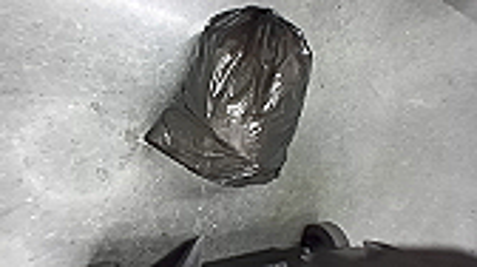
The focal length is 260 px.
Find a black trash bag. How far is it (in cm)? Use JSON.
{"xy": [248, 92], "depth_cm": 42.1}
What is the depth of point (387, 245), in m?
0.263
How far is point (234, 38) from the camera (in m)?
0.437
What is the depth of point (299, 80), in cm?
47.0
